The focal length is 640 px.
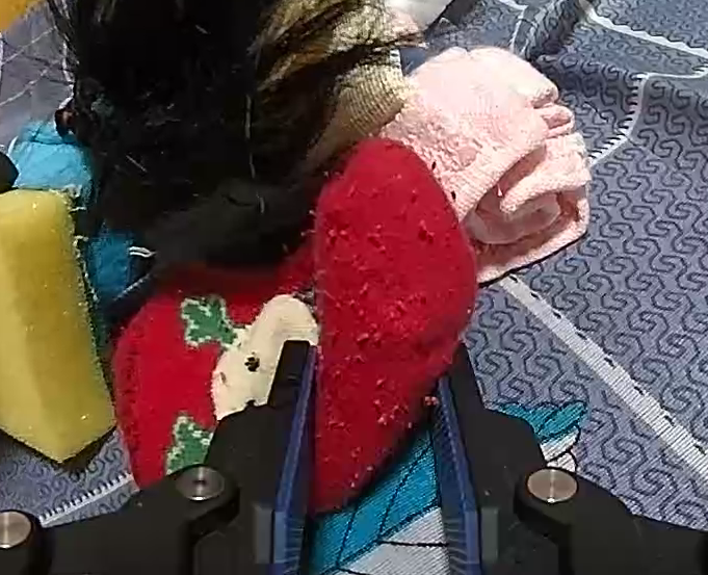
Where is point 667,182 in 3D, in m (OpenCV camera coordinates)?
(0.075, -0.023, 0.138)

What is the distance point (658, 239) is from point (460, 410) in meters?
0.066

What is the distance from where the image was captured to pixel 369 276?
0.340 ft

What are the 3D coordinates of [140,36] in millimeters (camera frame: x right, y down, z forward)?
(-43, -49, 115)

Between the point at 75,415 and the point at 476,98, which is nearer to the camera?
the point at 476,98

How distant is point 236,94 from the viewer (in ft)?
0.380

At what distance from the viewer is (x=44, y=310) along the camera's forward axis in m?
0.145

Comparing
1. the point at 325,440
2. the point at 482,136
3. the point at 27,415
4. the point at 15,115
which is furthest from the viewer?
the point at 15,115

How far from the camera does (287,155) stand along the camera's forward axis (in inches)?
4.89

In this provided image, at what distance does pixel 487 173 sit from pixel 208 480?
3.20 inches

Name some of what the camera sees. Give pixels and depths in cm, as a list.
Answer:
- rolled pink towel (501,151): 12.7 cm
- black wig (209,47): 11.2 cm
- red strawberry-pattern sock (333,329): 10.5 cm

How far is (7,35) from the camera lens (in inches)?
27.98

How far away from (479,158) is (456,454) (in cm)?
6.5

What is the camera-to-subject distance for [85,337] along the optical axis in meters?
0.154

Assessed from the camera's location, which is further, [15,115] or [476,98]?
[15,115]

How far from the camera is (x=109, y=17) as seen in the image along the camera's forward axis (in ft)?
0.384

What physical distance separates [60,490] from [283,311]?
0.321ft

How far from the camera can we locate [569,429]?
0.114 meters
